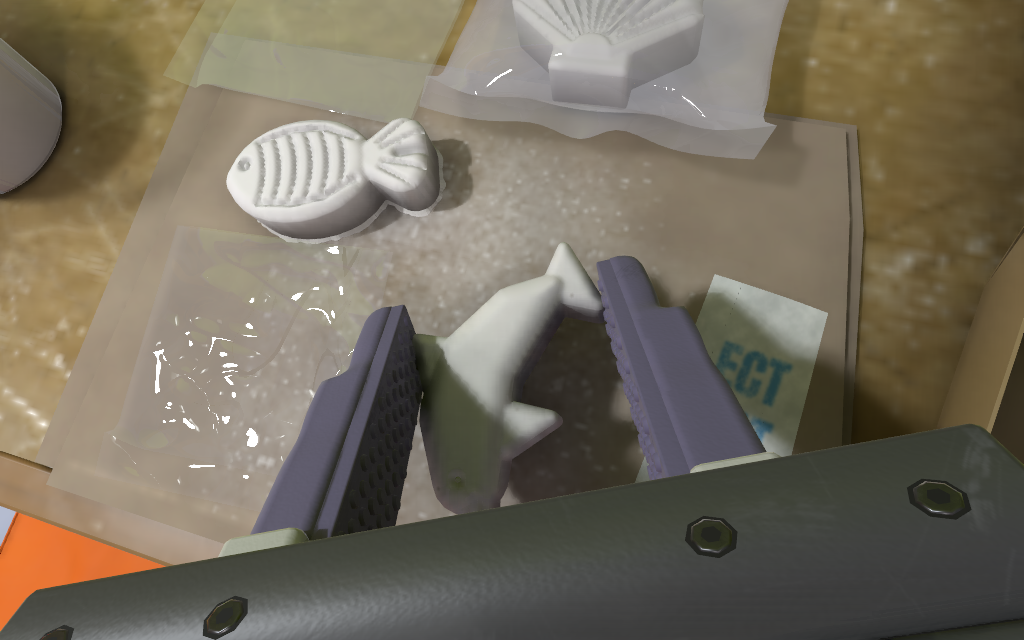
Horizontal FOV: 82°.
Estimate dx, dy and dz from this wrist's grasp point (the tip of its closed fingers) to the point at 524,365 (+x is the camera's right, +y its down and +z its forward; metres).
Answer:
(0.004, 0.012, -0.008)

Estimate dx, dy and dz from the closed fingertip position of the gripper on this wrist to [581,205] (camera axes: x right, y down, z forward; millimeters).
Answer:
(23, -35, 32)

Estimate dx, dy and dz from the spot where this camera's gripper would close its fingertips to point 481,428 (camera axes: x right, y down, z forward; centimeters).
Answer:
(-0.6, 2.6, -1.6)

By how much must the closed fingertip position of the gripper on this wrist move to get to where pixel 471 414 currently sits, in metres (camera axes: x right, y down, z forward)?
(-0.008, 0.023, -0.015)

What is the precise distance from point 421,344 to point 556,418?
1.49 inches

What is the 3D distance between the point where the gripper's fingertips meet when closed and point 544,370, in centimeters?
3.0

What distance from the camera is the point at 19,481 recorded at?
0.198 metres

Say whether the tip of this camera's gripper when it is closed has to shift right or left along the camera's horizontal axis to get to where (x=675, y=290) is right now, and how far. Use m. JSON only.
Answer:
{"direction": "right", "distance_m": 0.049}

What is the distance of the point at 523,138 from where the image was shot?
0.635 feet

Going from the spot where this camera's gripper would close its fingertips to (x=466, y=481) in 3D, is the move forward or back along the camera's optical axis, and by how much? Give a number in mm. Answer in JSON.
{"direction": "back", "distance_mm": 18}

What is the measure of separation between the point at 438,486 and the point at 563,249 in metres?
0.064

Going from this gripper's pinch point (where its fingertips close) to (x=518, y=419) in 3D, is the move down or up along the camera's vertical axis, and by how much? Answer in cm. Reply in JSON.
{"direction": "down", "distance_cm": 2.4}

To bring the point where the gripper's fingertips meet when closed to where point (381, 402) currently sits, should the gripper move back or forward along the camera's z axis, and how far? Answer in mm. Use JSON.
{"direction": "back", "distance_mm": 36}

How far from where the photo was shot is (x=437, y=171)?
19.1 centimetres

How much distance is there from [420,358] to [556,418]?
1.43 inches

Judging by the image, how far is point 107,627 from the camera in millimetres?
65

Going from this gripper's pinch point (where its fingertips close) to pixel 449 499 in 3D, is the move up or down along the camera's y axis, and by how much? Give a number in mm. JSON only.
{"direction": "down", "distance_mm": 42}

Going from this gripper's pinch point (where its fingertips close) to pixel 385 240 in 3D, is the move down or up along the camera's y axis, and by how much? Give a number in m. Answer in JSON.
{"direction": "up", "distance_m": 0.025}

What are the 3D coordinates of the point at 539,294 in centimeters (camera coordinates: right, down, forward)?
(0.7, -0.6, 14.2)

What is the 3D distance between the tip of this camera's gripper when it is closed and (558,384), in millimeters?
32
